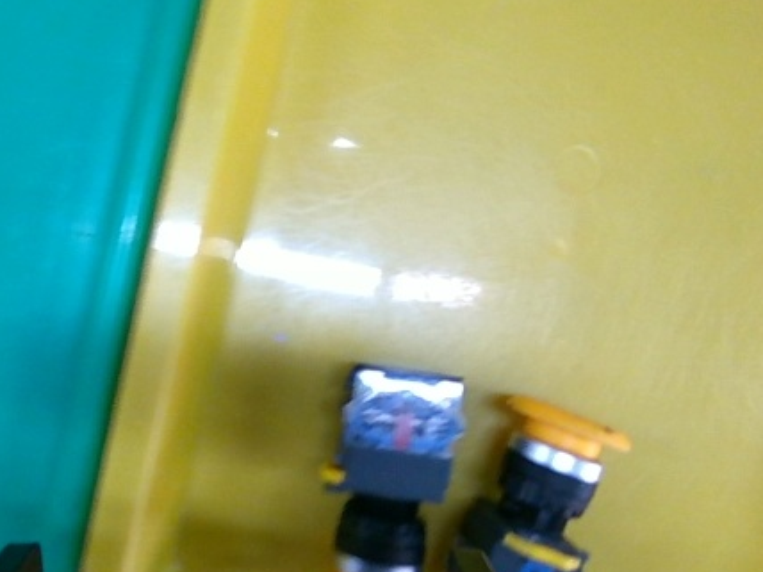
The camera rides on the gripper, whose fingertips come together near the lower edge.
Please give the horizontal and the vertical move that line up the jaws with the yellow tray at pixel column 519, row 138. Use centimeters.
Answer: Right by 8.9 cm and up by 11.1 cm
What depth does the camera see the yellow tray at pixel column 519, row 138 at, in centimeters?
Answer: 23.8 cm
